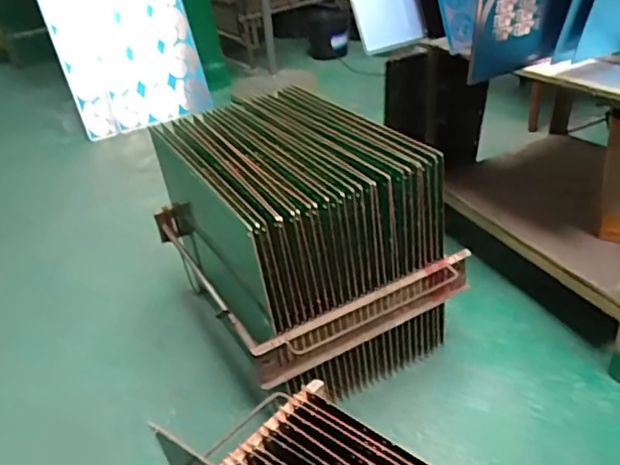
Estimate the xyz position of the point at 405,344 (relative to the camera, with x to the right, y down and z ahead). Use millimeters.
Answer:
(171, 199, 1016)

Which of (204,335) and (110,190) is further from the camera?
(110,190)

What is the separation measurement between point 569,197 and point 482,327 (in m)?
0.494

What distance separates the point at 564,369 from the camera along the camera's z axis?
98.3 centimetres

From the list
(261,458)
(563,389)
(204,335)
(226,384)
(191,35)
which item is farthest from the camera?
(191,35)

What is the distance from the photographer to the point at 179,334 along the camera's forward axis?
115.8 cm

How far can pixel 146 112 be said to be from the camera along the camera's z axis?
2.083 m

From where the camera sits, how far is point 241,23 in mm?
2364

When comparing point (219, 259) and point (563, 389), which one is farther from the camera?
point (219, 259)

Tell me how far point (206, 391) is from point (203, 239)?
1.015ft

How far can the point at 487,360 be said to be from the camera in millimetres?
1020

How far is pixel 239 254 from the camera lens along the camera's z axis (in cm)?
103.3

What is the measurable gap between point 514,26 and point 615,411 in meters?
0.618

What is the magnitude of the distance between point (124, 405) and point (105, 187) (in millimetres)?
1067

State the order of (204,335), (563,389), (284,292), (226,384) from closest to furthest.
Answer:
1. (284,292)
2. (563,389)
3. (226,384)
4. (204,335)

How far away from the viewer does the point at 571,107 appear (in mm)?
1456

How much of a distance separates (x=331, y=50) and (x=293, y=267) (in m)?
1.793

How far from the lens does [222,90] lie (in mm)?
2302

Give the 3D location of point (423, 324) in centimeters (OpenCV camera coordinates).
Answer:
(19.8, 16.1, 99.0)

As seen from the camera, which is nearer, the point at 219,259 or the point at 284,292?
the point at 284,292

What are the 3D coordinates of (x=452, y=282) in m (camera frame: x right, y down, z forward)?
(0.234, 0.081, 0.932)

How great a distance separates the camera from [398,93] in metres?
1.232

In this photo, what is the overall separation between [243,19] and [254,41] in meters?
0.115
